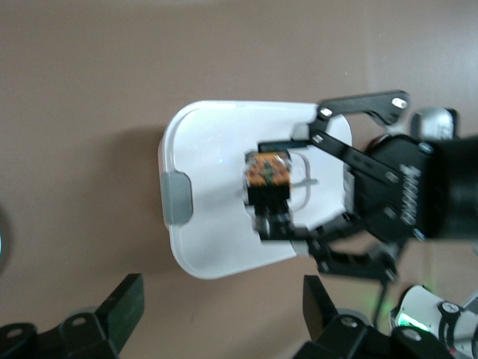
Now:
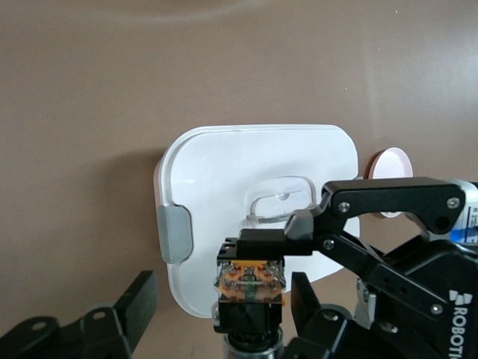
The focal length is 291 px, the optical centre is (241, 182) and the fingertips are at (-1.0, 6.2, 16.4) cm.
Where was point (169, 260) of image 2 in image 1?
[171, 222]
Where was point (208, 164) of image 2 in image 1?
[209, 135]
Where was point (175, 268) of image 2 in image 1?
[176, 230]
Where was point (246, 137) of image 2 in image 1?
[246, 112]
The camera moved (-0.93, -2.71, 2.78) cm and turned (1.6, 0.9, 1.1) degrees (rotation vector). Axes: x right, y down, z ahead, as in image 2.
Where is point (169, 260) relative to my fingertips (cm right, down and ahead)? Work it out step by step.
Same point in image 1: (171, 222)
Lens distortion: small
With the camera's turn undone = (171, 222) rotated by (-1.6, -0.9, -1.1) degrees = (167, 232)
Disparity in y = 232 - 260 = -28 px
Pixels from centre = 232 - 182 = 50 px
Depth = (focal length × move down - pixels from centre × move ahead) / disparity = (291 × (-2.71) - 50 × 2.78) / (-28) = (-788.61 - 139) / (-28) = -927.61 / (-28) = 33.1 cm
Right of the camera = (x - centre x) × depth / focal length = (169 - 241) × 33.1 / 291 = -8.2 cm
Down from the camera = (y - centre y) × depth / focal length = (260 - 182) × 33.1 / 291 = 8.9 cm
From the fingertips = (right, down, depth) - fingertips = (-8.2, 8.9, 33.1) - (-1.0, 6.2, 16.4) = (-7.2, 2.7, 16.7) cm
Would the fingertips close on that exact spot? no
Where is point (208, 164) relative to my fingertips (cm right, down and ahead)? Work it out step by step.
Same point in image 1: (209, 135)
Lens distortion: small
With the camera's turn undone = (209, 135) rotated by (-1.6, -0.9, -1.1) degrees = (204, 144)
Disparity in y = 144 - 164 = -20 px
Pixels from centre = 144 - 182 = -38 px
Depth = (focal length × move down - pixels from centre × move ahead) / disparity = (291 × (-2.71) - (-38) × 2.78) / (-20) = (-788.61 - (-105.64)) / (-20) = -682.97 / (-20) = 34.1 cm
Right of the camera = (x - centre x) × depth / focal length = (208 - 241) × 34.1 / 291 = -3.9 cm
Down from the camera = (y - centre y) × depth / focal length = (164 - 182) × 34.1 / 291 = -2.1 cm
From the fingertips = (right, down, depth) - fingertips = (-3.9, -2.1, 34.1) - (-1.0, 6.2, 16.4) = (-2.9, -8.3, 17.7) cm
Would the fingertips close on that exact spot? no
